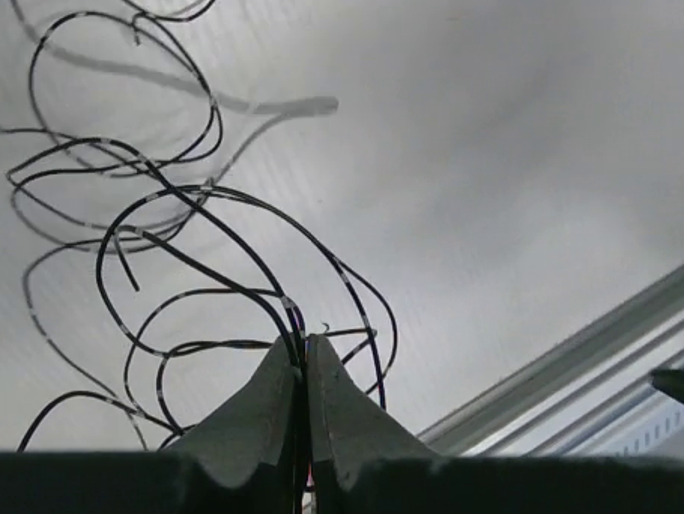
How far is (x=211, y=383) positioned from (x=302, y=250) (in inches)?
3.22

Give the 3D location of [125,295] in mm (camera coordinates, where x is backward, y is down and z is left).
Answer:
(-254, 17, 96)

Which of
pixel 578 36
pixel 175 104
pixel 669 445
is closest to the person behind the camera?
pixel 175 104

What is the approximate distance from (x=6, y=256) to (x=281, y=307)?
12.3cm

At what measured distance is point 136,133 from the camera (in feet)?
0.757

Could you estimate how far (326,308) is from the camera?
0.303m

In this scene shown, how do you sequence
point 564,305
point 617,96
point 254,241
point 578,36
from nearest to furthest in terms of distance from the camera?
point 254,241, point 578,36, point 617,96, point 564,305

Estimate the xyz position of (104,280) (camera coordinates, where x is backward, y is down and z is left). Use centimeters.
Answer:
(-24.8, 1.0, 10.3)

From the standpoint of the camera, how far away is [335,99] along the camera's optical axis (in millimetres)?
261

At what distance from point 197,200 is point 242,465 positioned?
0.639 ft

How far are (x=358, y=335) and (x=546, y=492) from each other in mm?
287

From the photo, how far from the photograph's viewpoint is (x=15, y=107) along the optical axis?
209 millimetres

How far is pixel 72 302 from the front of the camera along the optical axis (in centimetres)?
24.6

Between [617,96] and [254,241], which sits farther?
[617,96]

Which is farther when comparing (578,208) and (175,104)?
(578,208)

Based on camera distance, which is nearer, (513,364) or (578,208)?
(578,208)

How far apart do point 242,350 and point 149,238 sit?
0.077 meters

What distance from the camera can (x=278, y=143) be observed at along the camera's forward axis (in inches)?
10.15

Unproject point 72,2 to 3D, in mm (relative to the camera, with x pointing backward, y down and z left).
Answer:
(-205, -89, 95)

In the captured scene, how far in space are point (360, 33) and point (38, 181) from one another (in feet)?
0.470

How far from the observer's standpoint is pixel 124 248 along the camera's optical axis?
24.6 centimetres

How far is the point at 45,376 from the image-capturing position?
0.832 ft

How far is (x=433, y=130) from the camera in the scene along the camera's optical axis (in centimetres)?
28.8
